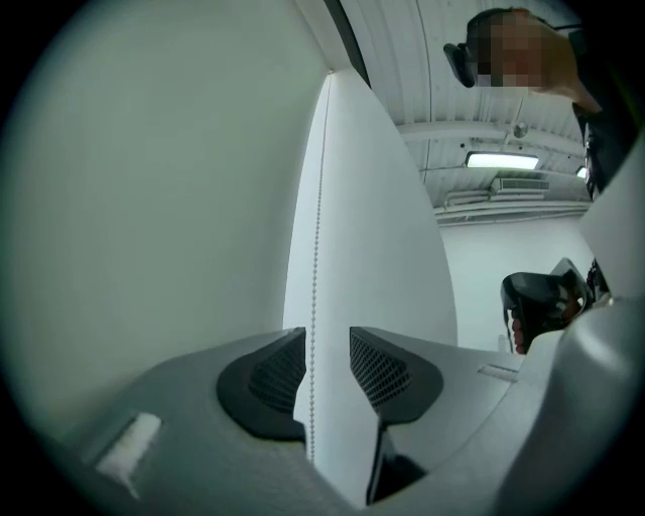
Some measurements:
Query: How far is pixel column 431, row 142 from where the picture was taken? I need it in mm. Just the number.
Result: 1281
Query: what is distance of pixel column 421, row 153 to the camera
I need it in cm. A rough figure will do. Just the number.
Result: 145
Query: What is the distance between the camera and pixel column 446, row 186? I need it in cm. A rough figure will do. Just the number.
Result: 180
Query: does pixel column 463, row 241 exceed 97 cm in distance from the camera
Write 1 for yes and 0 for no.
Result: 1
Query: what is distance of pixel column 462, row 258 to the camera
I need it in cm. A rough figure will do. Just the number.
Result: 190
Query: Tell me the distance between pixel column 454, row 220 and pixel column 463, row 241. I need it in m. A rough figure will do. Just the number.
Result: 0.38
